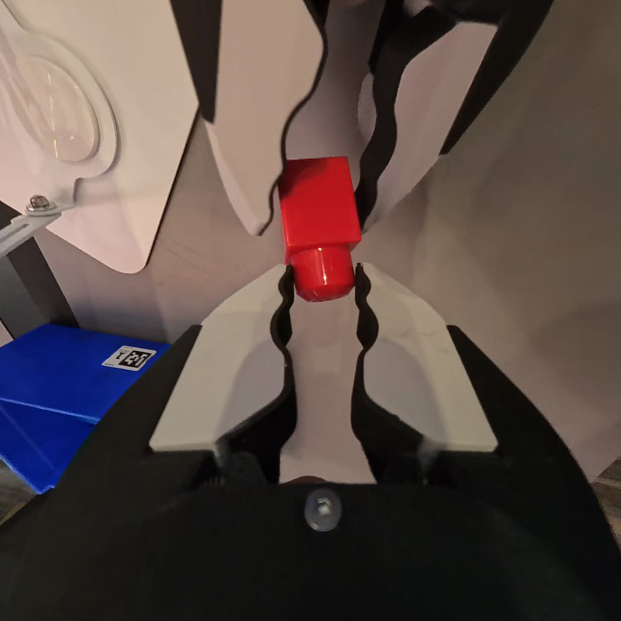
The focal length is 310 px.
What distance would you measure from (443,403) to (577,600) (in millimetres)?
34

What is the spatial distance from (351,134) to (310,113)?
0.028 meters

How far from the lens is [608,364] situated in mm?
232

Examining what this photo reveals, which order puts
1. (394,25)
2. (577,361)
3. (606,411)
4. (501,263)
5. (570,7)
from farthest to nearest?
(606,411)
(577,361)
(501,263)
(570,7)
(394,25)

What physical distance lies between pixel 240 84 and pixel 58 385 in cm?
31.7

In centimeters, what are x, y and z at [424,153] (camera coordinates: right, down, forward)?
(4.3, -5.9, 11.0)

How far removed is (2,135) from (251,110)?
0.276m

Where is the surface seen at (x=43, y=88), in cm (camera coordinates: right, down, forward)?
(-17.5, -14.8, 20.7)

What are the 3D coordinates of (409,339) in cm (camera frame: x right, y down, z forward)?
(2.9, 0.8, 8.7)

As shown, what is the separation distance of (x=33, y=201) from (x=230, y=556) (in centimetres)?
30.5

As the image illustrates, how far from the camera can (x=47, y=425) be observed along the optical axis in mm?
410

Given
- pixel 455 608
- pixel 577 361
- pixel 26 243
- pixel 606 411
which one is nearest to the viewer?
pixel 455 608

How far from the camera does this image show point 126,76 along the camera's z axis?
196mm

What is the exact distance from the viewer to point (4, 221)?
0.303 metres

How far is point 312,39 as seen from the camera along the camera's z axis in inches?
3.03

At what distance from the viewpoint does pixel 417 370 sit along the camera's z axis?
0.078 meters

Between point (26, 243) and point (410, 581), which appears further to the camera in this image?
point (26, 243)

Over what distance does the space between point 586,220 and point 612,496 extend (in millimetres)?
1998

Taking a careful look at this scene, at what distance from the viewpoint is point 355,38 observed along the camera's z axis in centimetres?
15.7

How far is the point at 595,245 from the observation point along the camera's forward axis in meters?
0.186

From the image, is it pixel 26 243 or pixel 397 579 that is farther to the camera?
pixel 26 243

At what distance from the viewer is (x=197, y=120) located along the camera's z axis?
0.669 ft

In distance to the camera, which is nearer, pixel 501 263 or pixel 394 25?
pixel 394 25
